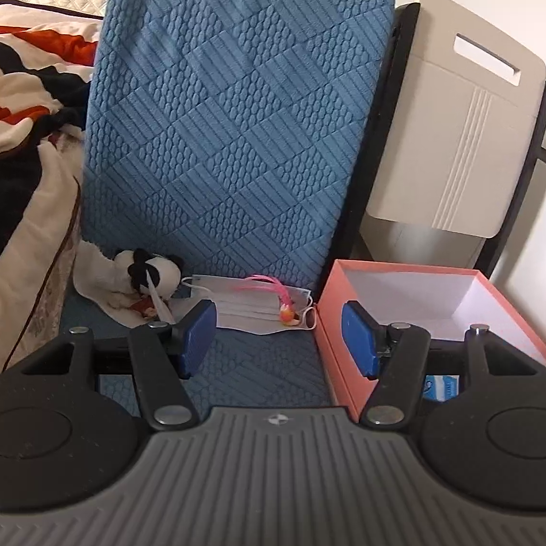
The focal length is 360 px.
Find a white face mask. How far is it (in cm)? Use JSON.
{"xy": [249, 309], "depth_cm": 51.1}
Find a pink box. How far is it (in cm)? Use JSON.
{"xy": [444, 301], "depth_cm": 58.5}
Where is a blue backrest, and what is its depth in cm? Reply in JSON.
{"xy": [241, 45], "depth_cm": 38.0}
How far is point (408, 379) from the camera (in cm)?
7.1
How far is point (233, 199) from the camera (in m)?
0.46
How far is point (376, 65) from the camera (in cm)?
39.7
